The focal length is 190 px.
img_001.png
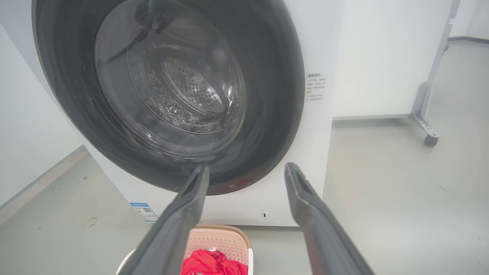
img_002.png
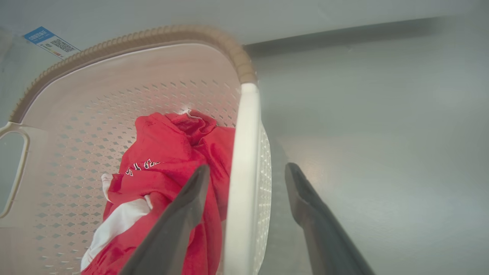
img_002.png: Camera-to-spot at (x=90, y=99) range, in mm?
200 mm
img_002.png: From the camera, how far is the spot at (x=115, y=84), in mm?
193 mm
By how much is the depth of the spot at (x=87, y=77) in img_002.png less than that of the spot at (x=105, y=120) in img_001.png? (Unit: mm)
201 mm
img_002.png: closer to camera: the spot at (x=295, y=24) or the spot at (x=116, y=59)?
The spot at (x=116, y=59)
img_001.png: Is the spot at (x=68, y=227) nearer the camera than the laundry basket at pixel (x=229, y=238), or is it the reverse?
The laundry basket at pixel (x=229, y=238)
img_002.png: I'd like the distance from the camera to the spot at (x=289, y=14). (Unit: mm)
225 mm
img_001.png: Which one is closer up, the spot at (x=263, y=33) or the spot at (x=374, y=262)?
The spot at (x=263, y=33)
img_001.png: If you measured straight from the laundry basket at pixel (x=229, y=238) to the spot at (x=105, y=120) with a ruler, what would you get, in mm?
404 mm
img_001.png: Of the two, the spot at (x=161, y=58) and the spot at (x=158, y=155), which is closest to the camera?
The spot at (x=161, y=58)
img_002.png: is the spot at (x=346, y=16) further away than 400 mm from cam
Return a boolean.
False
